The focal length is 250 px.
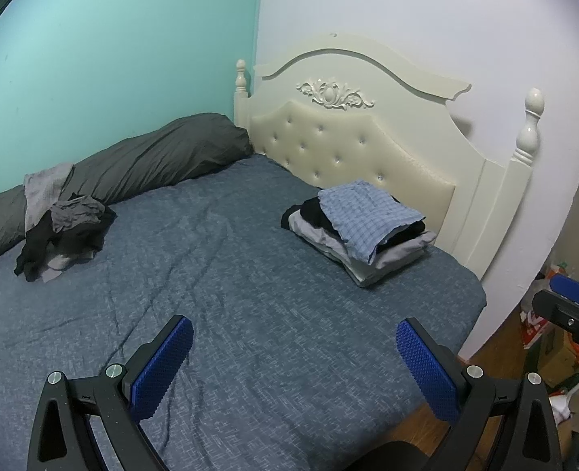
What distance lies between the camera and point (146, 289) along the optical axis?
55.1 centimetres

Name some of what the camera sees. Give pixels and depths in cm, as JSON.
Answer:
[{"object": "cream tufted headboard", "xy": [353, 145], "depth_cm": 82.3}]

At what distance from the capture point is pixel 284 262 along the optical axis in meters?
0.664

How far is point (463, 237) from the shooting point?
61.8 cm

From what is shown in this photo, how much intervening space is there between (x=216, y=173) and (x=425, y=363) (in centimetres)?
117.9

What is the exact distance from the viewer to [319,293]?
57.0 cm

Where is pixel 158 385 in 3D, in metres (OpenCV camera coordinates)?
(-0.051, 0.058, 0.074)

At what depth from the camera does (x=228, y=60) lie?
3.759 ft

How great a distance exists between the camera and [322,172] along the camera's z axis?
39.00 inches

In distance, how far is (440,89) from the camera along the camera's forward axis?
503 mm

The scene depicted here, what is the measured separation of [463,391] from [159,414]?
1.504 ft

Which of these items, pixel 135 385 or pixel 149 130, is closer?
pixel 135 385

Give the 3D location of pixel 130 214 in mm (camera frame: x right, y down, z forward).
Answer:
(-629, -88, 840)

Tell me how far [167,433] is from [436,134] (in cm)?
93.2

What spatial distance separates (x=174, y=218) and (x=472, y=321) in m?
0.974

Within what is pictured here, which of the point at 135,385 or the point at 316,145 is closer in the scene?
the point at 135,385

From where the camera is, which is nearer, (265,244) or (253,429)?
(253,429)

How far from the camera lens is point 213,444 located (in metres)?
0.277
